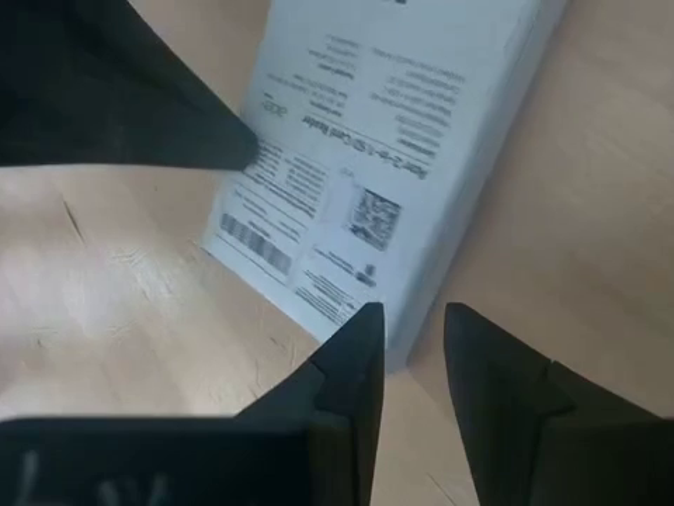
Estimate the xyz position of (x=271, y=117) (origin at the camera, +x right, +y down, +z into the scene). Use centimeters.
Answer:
(-2.0, -4.2, 14.2)

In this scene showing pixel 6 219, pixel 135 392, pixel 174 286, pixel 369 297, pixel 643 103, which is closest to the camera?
pixel 643 103

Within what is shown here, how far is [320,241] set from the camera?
13.2cm

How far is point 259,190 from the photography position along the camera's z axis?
146 mm

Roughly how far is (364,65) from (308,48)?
0.85 inches

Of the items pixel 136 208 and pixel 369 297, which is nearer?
pixel 369 297

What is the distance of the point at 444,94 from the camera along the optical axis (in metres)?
0.106

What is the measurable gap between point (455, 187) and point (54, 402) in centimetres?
29.5

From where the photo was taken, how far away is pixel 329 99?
12.8cm

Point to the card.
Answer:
[403,345]

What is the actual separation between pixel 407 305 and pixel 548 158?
51 millimetres

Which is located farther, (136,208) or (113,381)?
(113,381)

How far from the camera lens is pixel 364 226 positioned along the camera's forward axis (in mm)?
122

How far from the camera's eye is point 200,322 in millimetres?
197

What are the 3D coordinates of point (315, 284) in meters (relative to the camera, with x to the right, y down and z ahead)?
(-0.006, 0.009, 0.134)

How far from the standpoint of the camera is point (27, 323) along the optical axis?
316 millimetres

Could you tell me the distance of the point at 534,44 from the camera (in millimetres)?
102

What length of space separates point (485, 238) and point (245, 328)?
4.02 inches
